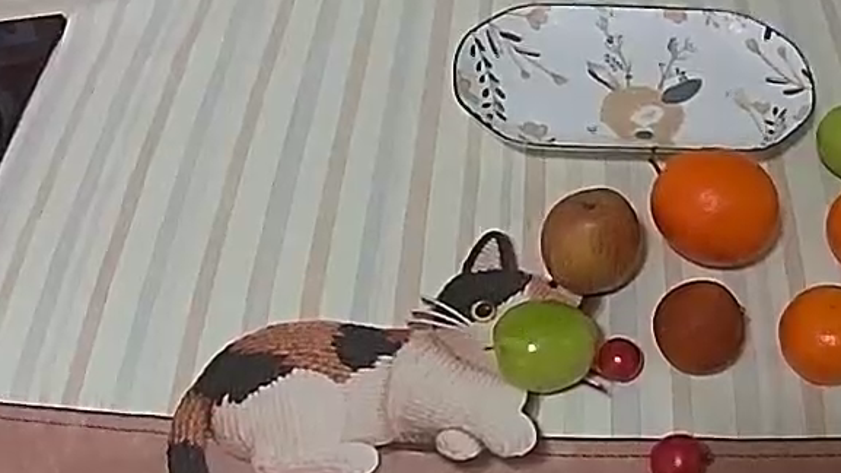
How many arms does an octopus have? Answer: An octopus has eight arms.
Quick one: depth of the empty oval plate at (626, 75)? Answer: It's 69.1 centimeters away.
Sanity check: how long is the empty oval plate at (626, 75) really? Answer: Around 28.6 centimeters, longest side.
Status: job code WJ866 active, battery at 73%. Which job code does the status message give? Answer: WJ866
Depth estimate for the striped counter mat at (248, 174), please. Answer: I'd estimate 65.8 centimeters.
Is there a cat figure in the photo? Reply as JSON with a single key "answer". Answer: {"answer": "yes"}
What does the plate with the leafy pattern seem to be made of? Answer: It seems to be made of glazed ceramic.
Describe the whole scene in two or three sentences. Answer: Several round fruits in orange, green, brown and red sit on a pale striped surface. A flat calico cat figure lies near the front edge, with a green fruit in front of its face. A long patterned plate with dark edging rests behind the fruit.
